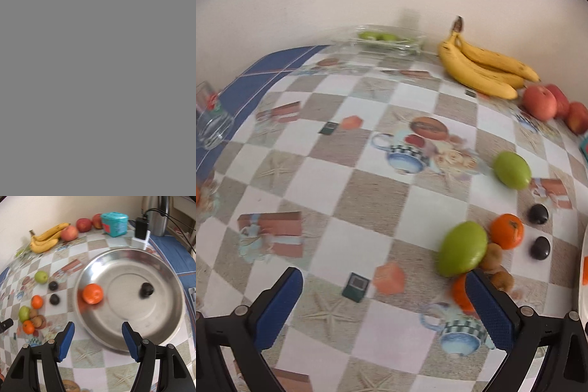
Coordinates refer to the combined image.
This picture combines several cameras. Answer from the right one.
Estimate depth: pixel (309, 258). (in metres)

0.171 metres

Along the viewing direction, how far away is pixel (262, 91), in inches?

12.1 inches

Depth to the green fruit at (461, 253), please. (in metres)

0.149 metres

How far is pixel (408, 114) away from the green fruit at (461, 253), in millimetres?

196 millimetres

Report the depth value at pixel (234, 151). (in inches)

9.2 inches

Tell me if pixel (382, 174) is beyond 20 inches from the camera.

no

